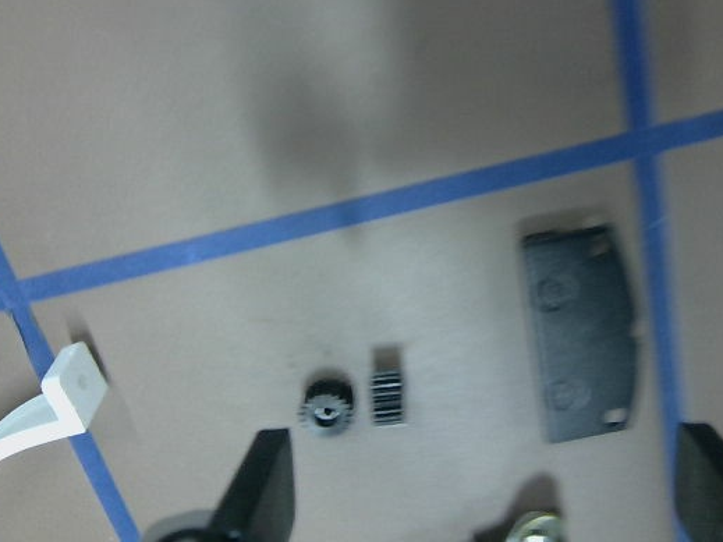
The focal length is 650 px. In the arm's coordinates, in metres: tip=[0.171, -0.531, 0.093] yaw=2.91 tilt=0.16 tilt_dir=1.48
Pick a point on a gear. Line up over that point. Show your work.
Gear: at (329, 406)
Spot straight below the gripper: (457, 293)
Gap right in the image ≈ -0.052 m
Gap up in the image ≈ -0.043 m
Image right, in the arm's axes = (cos(yaw), sin(yaw)) = (cos(2.91), sin(2.91)) = (-0.973, 0.230)
Image up, in the arm's axes = (-sin(yaw), cos(yaw)) = (-0.230, -0.973)
Move = gap right × image right + gap up × image up = -0.052 × (-0.973, 0.230) + (-0.043) × (-0.230, -0.973) = (0.060, 0.030) m
Goal = tip + move = (0.171, -0.531) + (0.060, 0.030) = (0.231, -0.501) m
Length of the move = √(0.060² + 0.030²) = 0.067 m
Lined up to begin with (within 0.02 m)? 0.067 ≥ 0.02, so no
